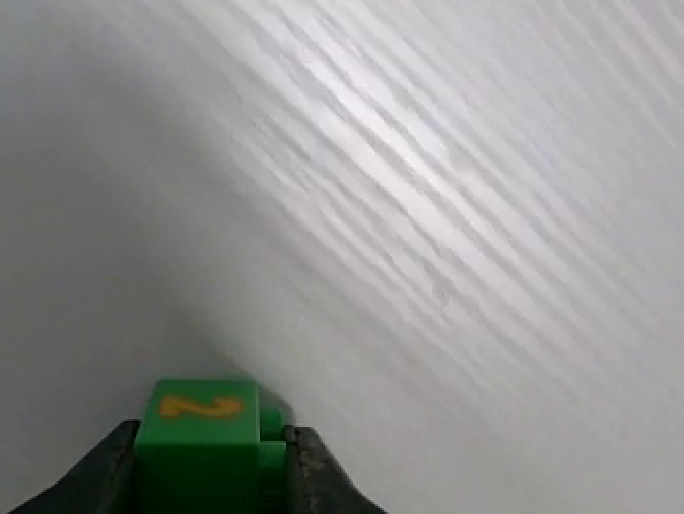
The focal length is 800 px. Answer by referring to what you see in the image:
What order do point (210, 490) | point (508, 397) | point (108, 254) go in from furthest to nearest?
1. point (508, 397)
2. point (108, 254)
3. point (210, 490)

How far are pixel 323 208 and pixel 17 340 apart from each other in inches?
2.39

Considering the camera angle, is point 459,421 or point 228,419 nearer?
point 228,419

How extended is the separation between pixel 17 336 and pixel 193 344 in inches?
1.27

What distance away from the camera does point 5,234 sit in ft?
0.45

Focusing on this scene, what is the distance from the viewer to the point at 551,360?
0.528 feet

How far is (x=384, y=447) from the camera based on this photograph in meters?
0.16

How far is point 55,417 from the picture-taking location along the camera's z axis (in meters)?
0.14

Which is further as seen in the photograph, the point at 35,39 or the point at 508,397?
the point at 508,397

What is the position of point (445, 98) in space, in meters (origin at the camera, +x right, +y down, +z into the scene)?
(0.018, -0.027, 0.148)

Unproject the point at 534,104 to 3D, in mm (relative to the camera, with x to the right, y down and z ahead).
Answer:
(34, -27, 151)

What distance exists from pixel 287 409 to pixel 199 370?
0.02m

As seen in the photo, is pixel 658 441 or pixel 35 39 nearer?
pixel 35 39

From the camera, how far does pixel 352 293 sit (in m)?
0.15

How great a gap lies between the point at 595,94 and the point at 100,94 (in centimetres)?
8.8

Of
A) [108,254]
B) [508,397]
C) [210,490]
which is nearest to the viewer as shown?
[210,490]

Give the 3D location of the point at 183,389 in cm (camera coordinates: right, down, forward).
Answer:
(-2.9, 2.4, 14.1)

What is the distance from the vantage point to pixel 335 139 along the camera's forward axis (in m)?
0.14

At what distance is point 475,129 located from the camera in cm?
15.0

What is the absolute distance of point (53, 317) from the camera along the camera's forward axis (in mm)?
140

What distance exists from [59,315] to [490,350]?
0.269ft

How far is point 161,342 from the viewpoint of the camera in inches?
5.69
